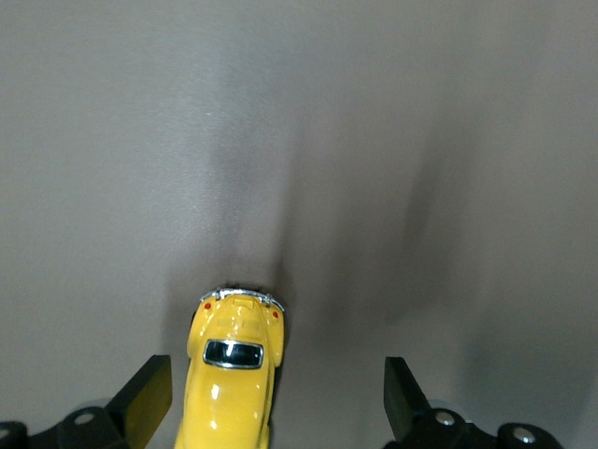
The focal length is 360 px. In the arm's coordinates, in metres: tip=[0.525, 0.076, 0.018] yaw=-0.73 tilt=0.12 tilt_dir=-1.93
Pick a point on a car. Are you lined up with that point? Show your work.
Car: at (235, 343)
Where the gripper would land: (279, 356)
Offset right in the picture ≈ -0.019 m
Offset up in the picture ≈ 0.014 m
Picture right, in the arm's axes = (cos(yaw), sin(yaw)) = (cos(-0.73), sin(-0.73)) = (0.745, -0.667)
Picture up, in the arm's axes = (-sin(yaw), cos(yaw)) = (0.667, 0.745)
Move = offset right × picture right + offset up × picture up = -0.019 × (0.745, -0.667) + 0.014 × (0.667, 0.745) = (-0.005, 0.023) m
Target = tip + move = (0.525, 0.076) + (-0.005, 0.023) = (0.520, 0.099) m
Distance to move = √((-0.005)² + 0.023²) = 0.024 m
Lined up (within 0.02 m)? 0.024 ≥ 0.02, so no
